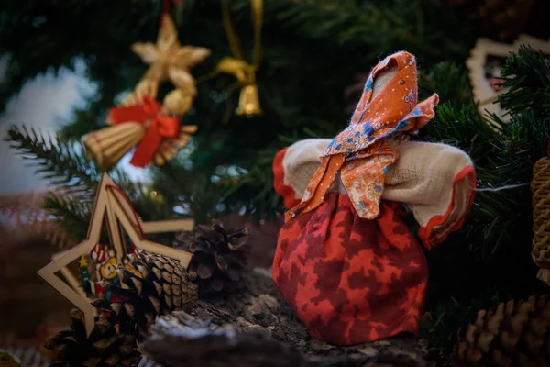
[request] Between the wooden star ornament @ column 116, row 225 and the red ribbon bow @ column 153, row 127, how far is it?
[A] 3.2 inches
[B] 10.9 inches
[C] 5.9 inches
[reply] [C] 5.9 inches
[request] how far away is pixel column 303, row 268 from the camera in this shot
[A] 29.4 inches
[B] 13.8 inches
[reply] [B] 13.8 inches
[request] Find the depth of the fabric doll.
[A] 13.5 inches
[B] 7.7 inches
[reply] [A] 13.5 inches
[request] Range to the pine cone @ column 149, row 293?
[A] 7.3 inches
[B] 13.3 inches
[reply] [B] 13.3 inches
